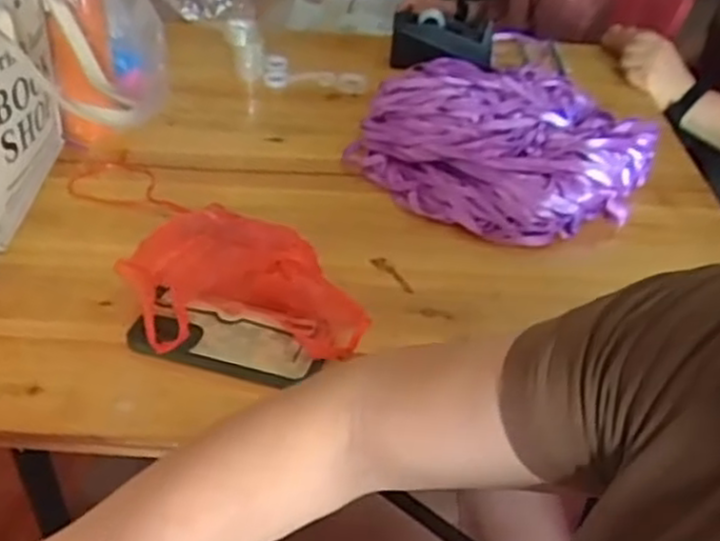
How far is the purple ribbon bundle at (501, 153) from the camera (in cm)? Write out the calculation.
Endpoints: (372, 102), (632, 195)
True size ≈ 32.2 cm
Size in pixels = √((632 − 372)² + (195 − 102)²) = 276 px
Focal length ≈ 750 px
Depth = focal length × true size ÷ size in pixels = 750 × 32.2 ÷ 276 = 87.5 cm
